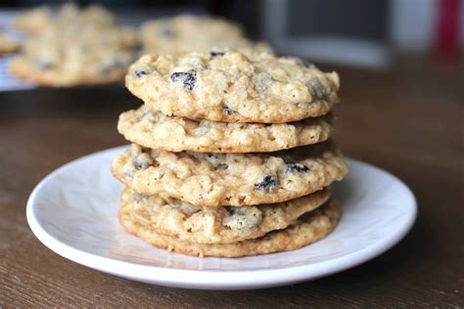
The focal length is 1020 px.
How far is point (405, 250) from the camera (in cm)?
43.1
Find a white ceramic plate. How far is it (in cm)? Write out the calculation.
Position in the image: (124, 255)
Edges: (30, 226), (403, 235)
Apparent span = √((403 - 30)² + (235 - 226)²) = 373 px
Actual span ≈ 14.8 cm
Depth = focal length · actual span / apparent span = 1020 · 14.8 / 373 = 40.5 cm
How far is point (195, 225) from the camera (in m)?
0.392
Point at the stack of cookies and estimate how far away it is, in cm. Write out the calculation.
Position in the image: (229, 154)
Edges: (119, 155), (343, 157)
Apparent span = √((343 - 119)² + (157 - 155)²) = 224 px
Actual span ≈ 8.7 cm
Depth = focal length · actual span / apparent span = 1020 · 8.7 / 224 = 39.6 cm
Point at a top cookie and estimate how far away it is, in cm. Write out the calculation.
Position in the image: (233, 86)
Edges: (125, 80), (337, 96)
Apparent span = √((337 - 125)² + (96 - 80)²) = 213 px
Actual span ≈ 8.3 cm
Depth = focal length · actual span / apparent span = 1020 · 8.3 / 213 = 39.7 cm
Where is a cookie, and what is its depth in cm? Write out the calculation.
Position in the image: (231, 175)
Edges: (116, 175), (347, 171)
Apparent span = √((347 - 116)² + (175 - 171)²) = 231 px
Actual span ≈ 9.0 cm
Depth = focal length · actual span / apparent span = 1020 · 9.0 / 231 = 39.7 cm
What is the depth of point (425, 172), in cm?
53.2
